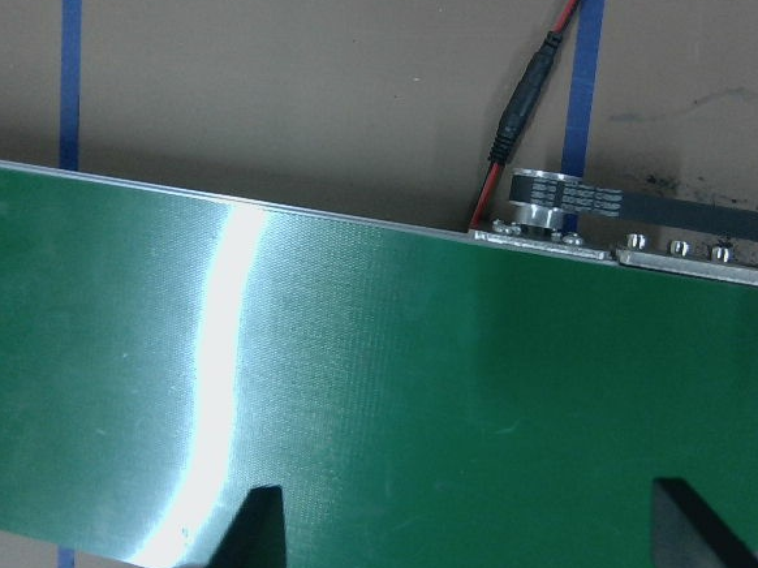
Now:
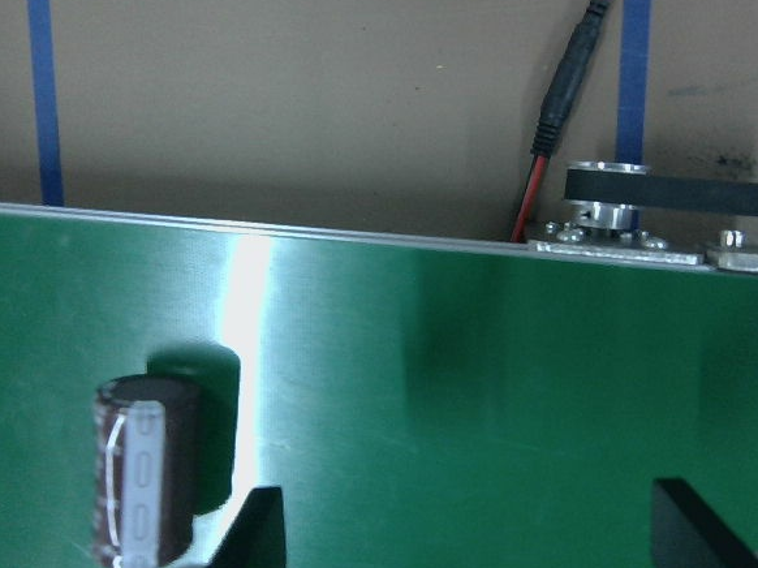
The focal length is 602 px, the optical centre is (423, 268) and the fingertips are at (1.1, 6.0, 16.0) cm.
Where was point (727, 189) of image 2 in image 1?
[644, 201]
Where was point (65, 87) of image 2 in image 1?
[89, 70]
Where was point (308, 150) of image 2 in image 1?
[296, 141]
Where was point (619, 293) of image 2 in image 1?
[540, 279]
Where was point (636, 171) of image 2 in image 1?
[568, 180]
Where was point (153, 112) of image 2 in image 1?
[163, 98]
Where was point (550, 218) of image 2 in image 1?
[498, 216]
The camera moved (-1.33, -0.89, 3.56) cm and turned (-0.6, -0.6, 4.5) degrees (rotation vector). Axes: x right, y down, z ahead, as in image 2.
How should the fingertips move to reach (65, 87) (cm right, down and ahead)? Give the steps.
In image 1: (89, 70)
Lens distortion: small
With the camera's turn undone = (89, 70) rotated by (0.6, 0.6, -4.5) degrees = (81, 91)
Parallax in x = 81 - 65 = 16 px
Pixels from centre = 81 - 423 = -342 px
Depth = (focal length * move right - pixels from centre * move ahead) / parallax = (602 * (-1.33) - (-342) * 3.56) / 16 = (-800.66 - (-1217.52)) / 16 = 416.86 / 16 = 26.1 cm
Right of the camera = (x - centre x) * depth / focal length = (65 - 423) * 26.1 / 602 = -15.5 cm
Down from the camera = (y - centre y) * depth / focal length = (87 - 268) * 26.1 / 602 = -7.8 cm
From the fingertips = (right, down, depth) - fingertips = (-15.5, -7.8, 26.1) - (1.1, 6.0, 16.0) = (-16.6, -13.8, 10.1) cm
Between the fingers? no
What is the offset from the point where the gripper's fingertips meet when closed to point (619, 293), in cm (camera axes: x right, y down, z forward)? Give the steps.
In image 1: (540, 279)
Lens distortion: small
With the camera's turn undone = (540, 279) rotated by (0.6, 0.6, -4.5) degrees = (547, 263)
Parallax in x = 547 - 619 = -72 px
Pixels from centre = 547 - 423 = 124 px
Depth = (focal length * move right - pixels from centre * move ahead) / parallax = (602 * (-1.33) - 124 * 3.56) / (-72) = (-800.66 - 441.44) / (-72) = -1242.1 / (-72) = 17.3 cm
Right of the camera = (x - centre x) * depth / focal length = (619 - 423) * 17.3 / 602 = 5.6 cm
Down from the camera = (y - centre y) * depth / focal length = (293 - 268) * 17.3 / 602 = 0.7 cm
From the fingertips = (right, down, depth) - fingertips = (5.6, 0.7, 17.3) - (1.1, 6.0, 16.0) = (4.5, -5.3, 1.3) cm
Between the fingers? no
